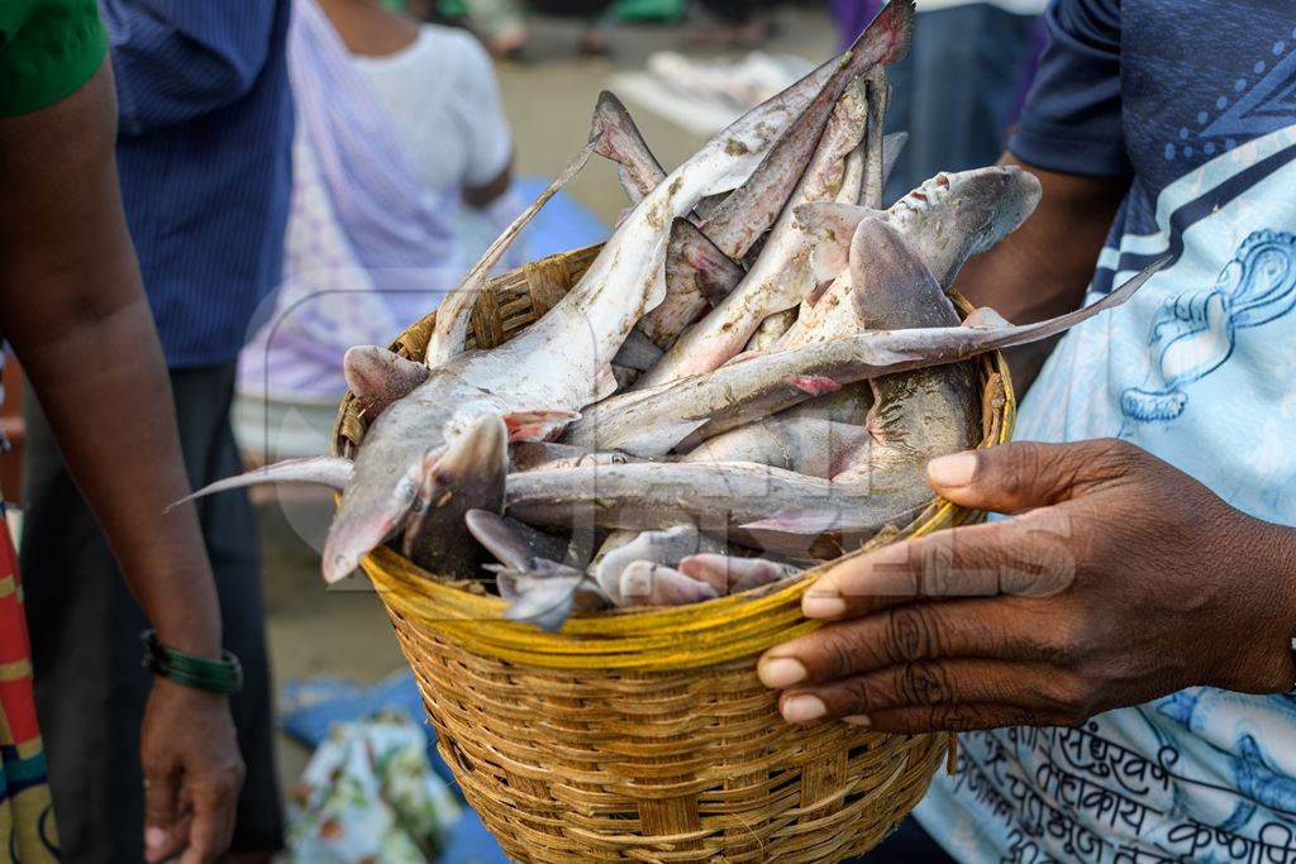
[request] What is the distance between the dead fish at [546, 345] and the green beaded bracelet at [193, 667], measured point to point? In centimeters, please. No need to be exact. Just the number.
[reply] 33
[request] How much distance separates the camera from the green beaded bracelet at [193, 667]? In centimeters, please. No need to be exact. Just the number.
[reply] 109
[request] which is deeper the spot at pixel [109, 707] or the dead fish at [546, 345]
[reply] spot at pixel [109, 707]
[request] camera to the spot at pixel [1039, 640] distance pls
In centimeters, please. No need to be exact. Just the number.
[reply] 79
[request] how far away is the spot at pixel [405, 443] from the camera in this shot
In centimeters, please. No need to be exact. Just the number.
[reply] 84
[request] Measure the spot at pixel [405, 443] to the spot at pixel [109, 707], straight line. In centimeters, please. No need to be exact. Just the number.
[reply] 68
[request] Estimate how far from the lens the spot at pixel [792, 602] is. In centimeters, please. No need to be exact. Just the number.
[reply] 78
